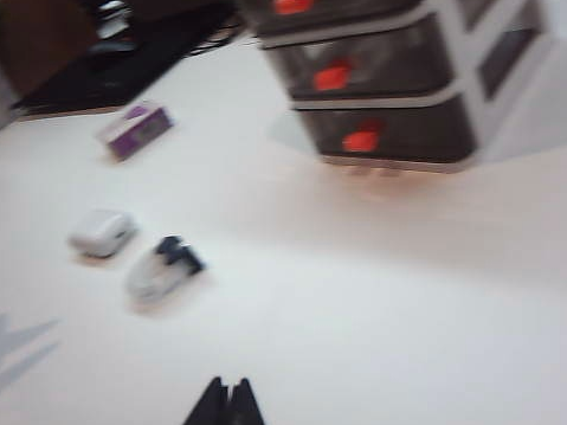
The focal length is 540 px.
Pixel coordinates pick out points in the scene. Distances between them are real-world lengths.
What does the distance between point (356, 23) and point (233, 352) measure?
0.20 meters

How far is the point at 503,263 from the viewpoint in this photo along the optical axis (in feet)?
0.89

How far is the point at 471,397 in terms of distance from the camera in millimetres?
226

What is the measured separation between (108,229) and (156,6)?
2.315 feet

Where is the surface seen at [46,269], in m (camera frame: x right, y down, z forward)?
(-0.208, 0.050, 0.478)

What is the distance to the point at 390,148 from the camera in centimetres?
35.9

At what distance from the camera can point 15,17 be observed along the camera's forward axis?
1.04m

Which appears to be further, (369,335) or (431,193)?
(431,193)

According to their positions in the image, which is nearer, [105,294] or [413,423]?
[413,423]

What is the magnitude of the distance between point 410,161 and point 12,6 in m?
0.99

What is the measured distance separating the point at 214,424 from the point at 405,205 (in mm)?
266

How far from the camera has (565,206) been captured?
0.28 meters

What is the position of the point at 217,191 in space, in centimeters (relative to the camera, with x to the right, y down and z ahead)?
(-5.6, -1.8, 45.5)

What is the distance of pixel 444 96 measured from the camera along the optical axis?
0.30 m

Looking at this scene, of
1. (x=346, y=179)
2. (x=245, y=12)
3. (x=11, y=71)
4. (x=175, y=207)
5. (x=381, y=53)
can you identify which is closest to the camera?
(x=381, y=53)

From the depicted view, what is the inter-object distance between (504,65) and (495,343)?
0.21 metres

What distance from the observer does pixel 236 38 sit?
2.574 ft

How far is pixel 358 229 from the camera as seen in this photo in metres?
0.34

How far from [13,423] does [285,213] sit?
216 millimetres

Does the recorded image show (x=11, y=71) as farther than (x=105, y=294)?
Yes

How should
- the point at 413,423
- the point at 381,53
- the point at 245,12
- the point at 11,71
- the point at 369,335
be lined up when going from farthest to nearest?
the point at 11,71, the point at 245,12, the point at 381,53, the point at 369,335, the point at 413,423

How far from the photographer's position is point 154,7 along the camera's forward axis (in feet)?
3.34

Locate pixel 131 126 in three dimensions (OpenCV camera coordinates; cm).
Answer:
(-16.8, -9.6, 59.3)
